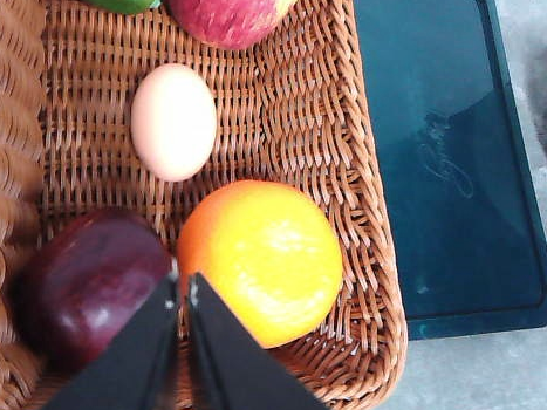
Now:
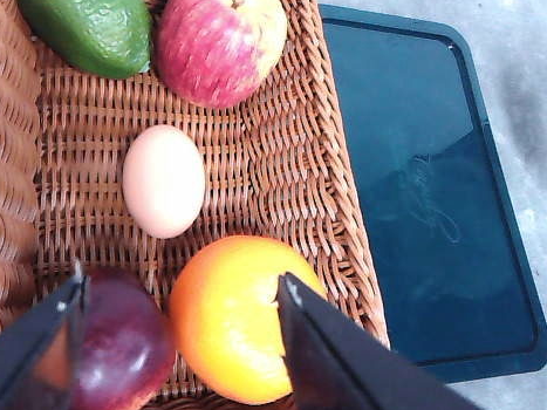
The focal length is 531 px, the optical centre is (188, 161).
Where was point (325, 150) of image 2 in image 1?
[342, 95]
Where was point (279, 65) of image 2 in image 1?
[297, 5]
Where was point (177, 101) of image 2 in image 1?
[188, 41]
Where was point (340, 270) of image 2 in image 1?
[352, 218]
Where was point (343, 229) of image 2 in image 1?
[358, 176]
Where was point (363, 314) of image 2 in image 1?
[375, 263]
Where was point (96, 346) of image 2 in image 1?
[103, 284]
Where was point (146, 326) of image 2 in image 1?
[154, 266]
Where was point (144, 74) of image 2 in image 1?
[155, 10]
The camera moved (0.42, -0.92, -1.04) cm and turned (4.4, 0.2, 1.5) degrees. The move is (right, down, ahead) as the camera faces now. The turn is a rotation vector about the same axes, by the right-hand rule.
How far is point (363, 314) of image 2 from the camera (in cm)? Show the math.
Same point in image 1: (375, 263)
Lens distortion: small
Corrected for the turn = (375, 263) rotated by (-4.4, -0.2, -1.5) degrees = (379, 301)
Disparity in x = 379 − 363 = 16 px
Pixels from centre = 379 − 188 = 191 px
Depth = (focal length × move right − pixels from centre × move ahead) / disparity = (531 × 0.42 − 191 × (-1.04)) / 16 = (223.02 − (-198.64)) / 16 = 421.66 / 16 = 26.4 cm
